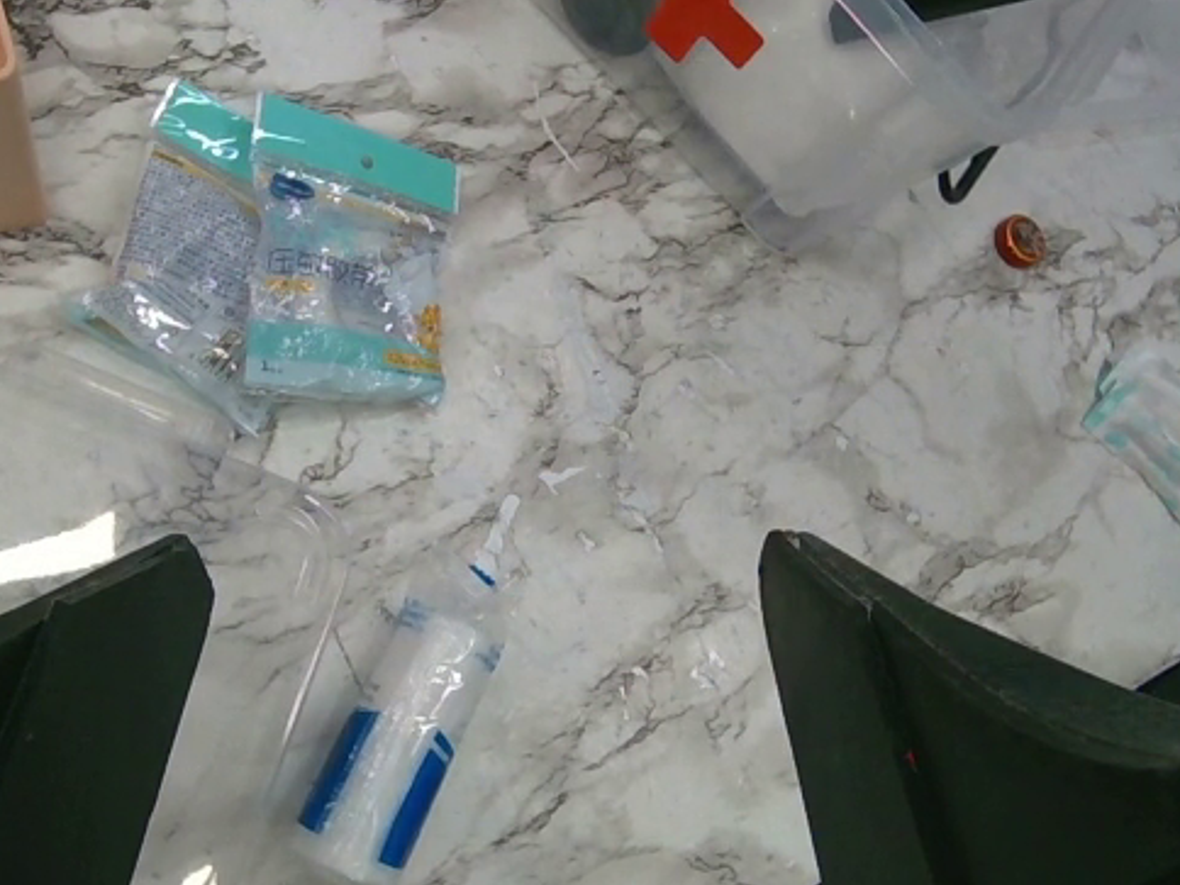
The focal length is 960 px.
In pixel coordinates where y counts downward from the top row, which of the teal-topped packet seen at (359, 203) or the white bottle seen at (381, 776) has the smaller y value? The teal-topped packet
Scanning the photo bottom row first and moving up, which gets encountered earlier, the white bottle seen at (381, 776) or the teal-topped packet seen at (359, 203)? The white bottle
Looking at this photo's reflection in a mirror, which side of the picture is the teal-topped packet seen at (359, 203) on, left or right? Right
